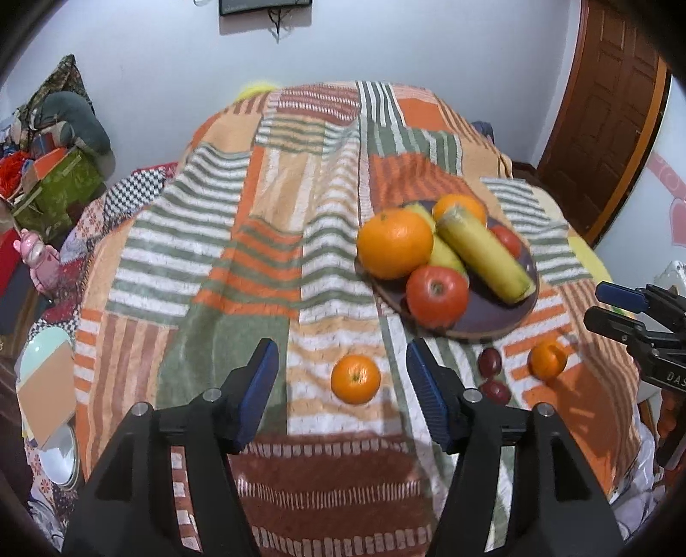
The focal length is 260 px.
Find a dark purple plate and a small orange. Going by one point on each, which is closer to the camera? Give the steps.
Dark purple plate: pixel (489, 319), depth ≈ 21.1 cm
Small orange: pixel (355, 378), depth ≈ 16.2 cm
Comparison: 16.2 < 21.1
Closer to the camera: small orange
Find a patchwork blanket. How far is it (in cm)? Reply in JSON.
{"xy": [257, 239], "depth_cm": 25.7}
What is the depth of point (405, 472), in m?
0.131
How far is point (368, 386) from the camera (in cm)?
16.3
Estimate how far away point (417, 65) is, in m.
1.018
